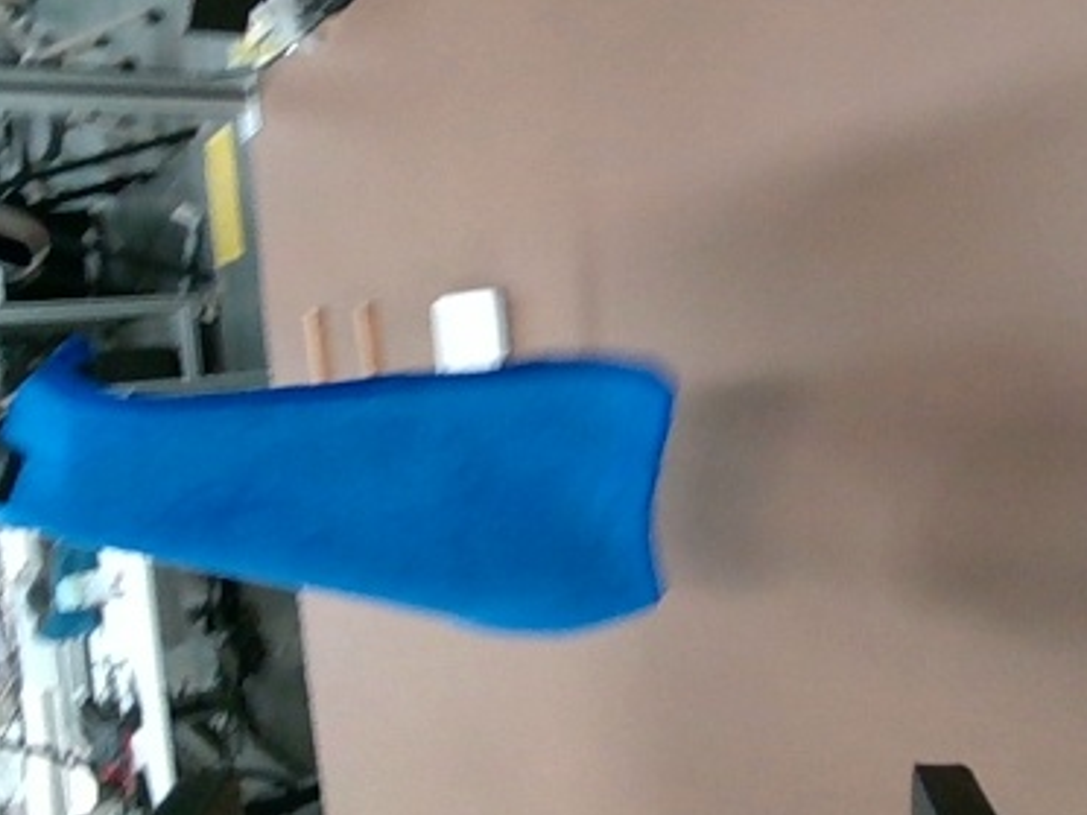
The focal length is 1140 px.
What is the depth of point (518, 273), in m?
0.917
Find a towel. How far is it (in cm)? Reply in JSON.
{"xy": [369, 486], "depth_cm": 56.7}
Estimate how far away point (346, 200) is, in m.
1.196
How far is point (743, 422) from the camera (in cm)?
71.0
